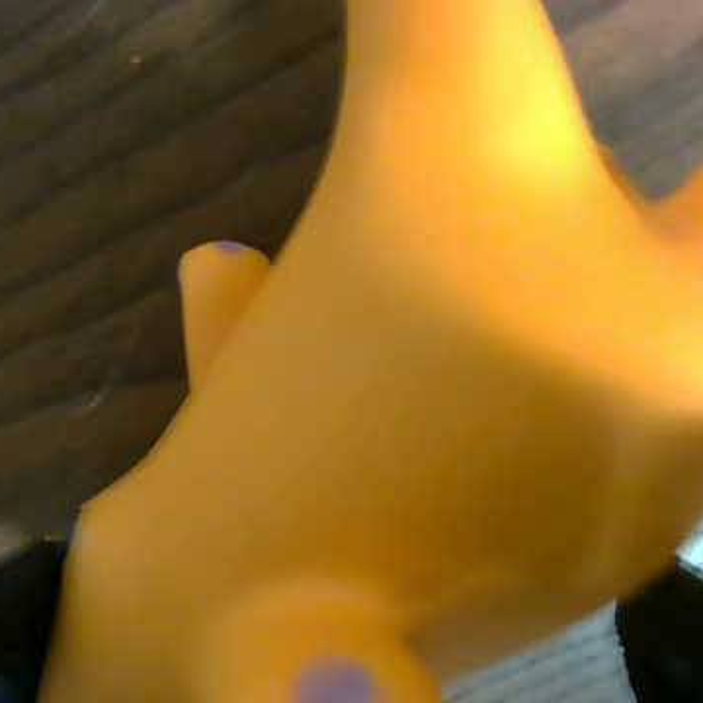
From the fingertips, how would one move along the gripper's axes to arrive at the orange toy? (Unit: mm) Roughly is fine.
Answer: 22 mm to the right, 41 mm up, 8 mm back
